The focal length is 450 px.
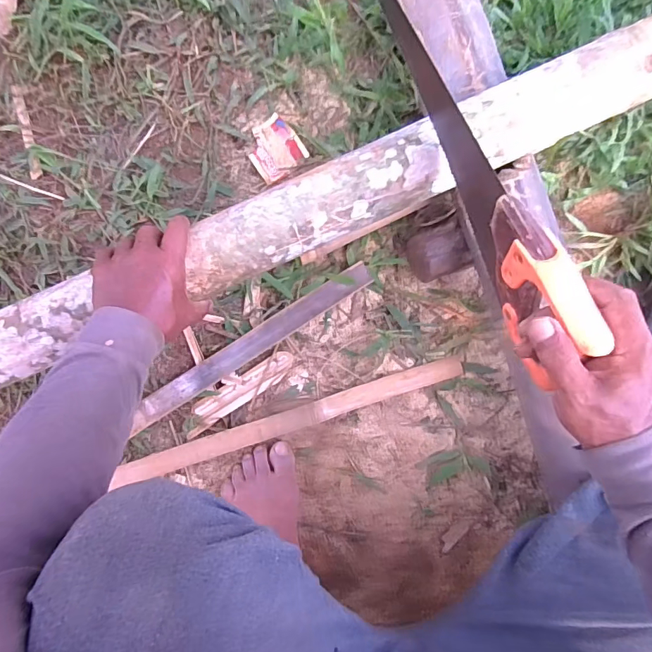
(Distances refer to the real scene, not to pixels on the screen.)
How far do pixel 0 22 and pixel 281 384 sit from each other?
74.7cm

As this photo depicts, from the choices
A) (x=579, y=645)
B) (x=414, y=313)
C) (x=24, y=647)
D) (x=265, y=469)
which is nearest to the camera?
(x=24, y=647)

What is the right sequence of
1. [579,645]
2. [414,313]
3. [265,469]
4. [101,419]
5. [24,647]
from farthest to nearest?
[414,313] → [265,469] → [579,645] → [101,419] → [24,647]

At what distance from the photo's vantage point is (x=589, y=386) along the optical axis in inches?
13.38

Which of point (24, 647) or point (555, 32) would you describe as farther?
point (555, 32)

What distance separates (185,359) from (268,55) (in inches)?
18.68

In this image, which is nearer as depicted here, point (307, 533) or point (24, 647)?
point (24, 647)

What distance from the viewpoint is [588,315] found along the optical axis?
0.350 meters

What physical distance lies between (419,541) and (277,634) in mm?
404

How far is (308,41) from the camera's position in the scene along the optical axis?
68.7cm

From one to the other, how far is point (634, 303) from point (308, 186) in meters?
0.295

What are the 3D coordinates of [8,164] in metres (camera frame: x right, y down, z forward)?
(-0.490, -0.248, 0.650)

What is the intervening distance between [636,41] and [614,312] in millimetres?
326

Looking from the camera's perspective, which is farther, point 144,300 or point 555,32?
point 555,32

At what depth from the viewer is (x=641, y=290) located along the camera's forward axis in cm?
66.6

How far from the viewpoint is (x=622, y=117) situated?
2.194ft

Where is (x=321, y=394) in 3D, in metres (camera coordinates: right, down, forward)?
(-0.009, 0.097, 0.627)

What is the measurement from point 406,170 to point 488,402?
0.348 meters

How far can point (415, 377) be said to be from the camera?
638mm

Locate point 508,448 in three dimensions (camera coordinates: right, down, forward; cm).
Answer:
(24.5, 16.9, 63.2)

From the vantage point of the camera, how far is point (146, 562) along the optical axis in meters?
0.207

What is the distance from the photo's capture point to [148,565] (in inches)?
8.13

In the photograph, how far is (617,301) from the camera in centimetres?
34.3
